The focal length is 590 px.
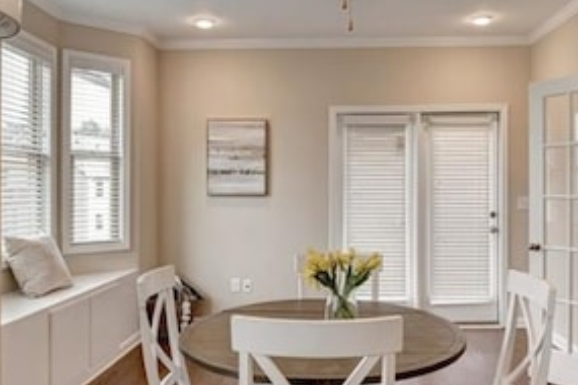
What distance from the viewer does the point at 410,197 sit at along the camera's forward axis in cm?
512

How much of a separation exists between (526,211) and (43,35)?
407cm

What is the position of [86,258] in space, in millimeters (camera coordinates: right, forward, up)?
(-1497, 4386, -486)

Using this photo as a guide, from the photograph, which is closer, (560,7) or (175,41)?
(560,7)

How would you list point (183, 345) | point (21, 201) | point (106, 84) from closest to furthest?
1. point (183, 345)
2. point (21, 201)
3. point (106, 84)

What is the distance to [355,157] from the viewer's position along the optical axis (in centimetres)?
517

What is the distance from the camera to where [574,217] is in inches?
144

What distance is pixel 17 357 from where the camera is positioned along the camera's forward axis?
3.02m

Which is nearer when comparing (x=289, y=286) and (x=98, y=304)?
(x=98, y=304)

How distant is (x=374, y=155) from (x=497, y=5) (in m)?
1.62

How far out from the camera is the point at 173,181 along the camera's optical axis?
520 cm

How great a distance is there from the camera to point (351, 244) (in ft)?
16.8

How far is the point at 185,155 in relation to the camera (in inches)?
204

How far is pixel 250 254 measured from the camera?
5132mm

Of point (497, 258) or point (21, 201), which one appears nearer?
point (21, 201)

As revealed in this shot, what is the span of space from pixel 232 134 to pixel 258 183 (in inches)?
19.0

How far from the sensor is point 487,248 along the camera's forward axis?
511 cm

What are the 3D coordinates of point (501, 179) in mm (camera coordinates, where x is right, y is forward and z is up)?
(1847, 5013, 116)

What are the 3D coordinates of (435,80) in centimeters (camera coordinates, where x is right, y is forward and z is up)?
(128, 506, 98)

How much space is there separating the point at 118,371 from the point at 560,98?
137 inches

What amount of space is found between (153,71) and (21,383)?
2857mm

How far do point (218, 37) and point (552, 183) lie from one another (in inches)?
116

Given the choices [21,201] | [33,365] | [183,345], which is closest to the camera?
[183,345]
